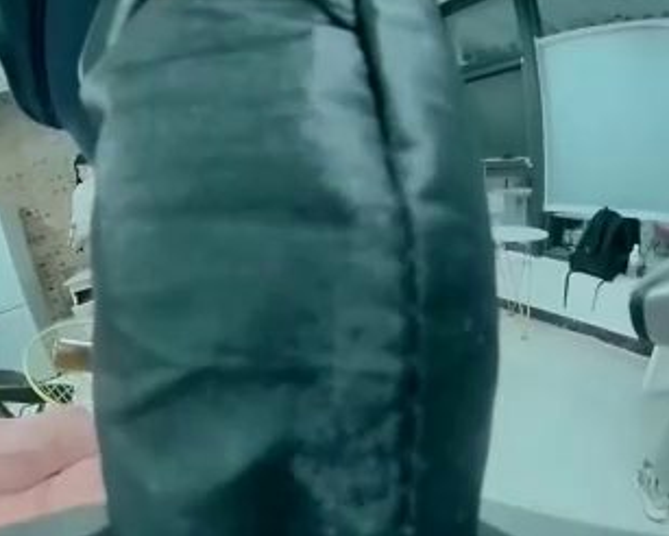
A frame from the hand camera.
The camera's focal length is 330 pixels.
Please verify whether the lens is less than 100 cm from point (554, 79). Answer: no
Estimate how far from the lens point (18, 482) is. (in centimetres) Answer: 48.8 cm
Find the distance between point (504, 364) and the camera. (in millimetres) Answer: 1678 mm
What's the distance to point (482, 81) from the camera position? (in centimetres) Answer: 247.6 cm
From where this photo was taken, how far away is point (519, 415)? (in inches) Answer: 50.9 in
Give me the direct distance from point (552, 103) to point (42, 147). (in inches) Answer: 152.3 in
